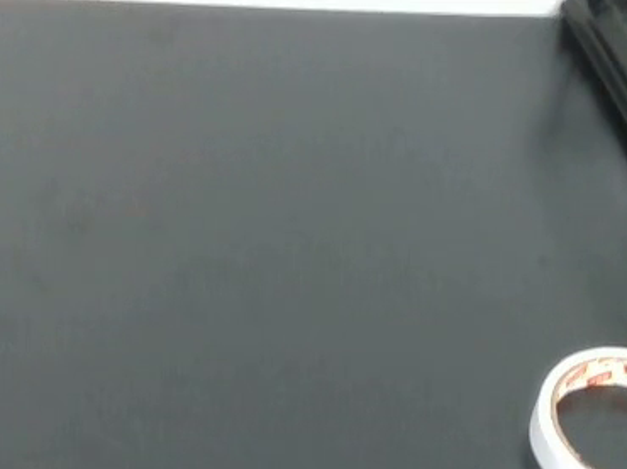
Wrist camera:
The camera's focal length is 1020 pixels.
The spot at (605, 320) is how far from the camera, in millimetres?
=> 535 mm, roughly.
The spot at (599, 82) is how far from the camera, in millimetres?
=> 716 mm, roughly.
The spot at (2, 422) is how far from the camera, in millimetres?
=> 448 mm, roughly.
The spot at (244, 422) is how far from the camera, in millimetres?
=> 460 mm, roughly.
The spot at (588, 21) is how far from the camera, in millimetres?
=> 738 mm, roughly.
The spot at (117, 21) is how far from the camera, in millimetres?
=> 709 mm, roughly.
